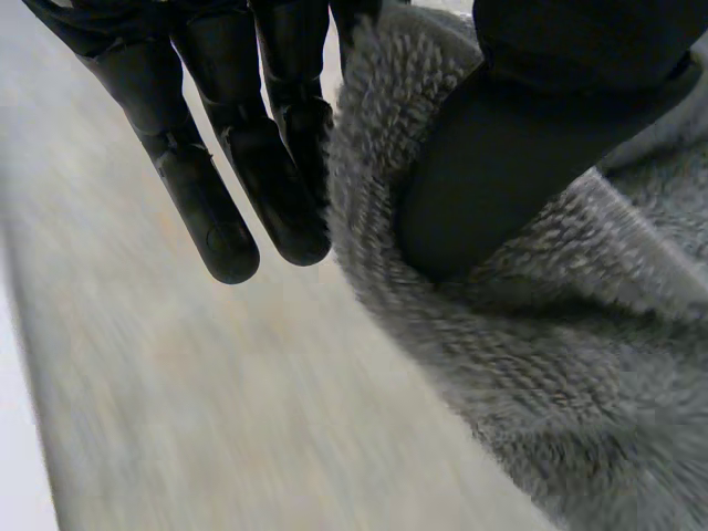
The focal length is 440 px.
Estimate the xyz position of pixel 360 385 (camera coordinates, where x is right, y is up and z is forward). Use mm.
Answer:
(6, -146, 545)

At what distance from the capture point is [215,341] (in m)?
0.561

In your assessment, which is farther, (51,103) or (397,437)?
(51,103)

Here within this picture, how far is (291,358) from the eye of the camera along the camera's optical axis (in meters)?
0.554

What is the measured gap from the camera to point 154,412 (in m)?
0.541

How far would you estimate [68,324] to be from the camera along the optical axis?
57.0 centimetres

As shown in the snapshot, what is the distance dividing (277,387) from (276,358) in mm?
36

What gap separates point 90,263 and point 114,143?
0.185m

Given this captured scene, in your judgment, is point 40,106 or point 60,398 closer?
point 60,398

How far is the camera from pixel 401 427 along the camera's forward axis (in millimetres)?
532

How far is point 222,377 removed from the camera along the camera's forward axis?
1.803ft

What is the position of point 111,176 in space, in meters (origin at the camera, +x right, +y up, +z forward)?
(-0.352, 0.134, 0.623)

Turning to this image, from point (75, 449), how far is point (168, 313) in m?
0.197

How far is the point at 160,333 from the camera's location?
1.854 feet

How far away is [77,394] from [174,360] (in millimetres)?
128

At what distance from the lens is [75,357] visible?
560mm

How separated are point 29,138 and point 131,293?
30.1 cm

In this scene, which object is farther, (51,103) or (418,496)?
(51,103)

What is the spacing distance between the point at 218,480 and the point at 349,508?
0.160 metres

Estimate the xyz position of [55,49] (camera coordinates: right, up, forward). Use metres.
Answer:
(-0.475, 0.349, 0.683)

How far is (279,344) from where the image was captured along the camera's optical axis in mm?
558
